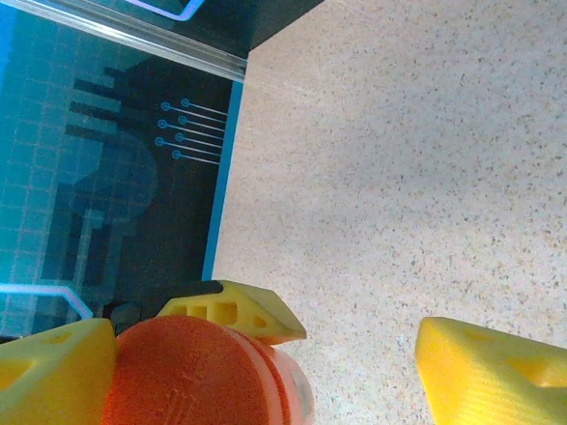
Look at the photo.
### Report fingertip-to-orange bottle range.
roughly 2.0 cm

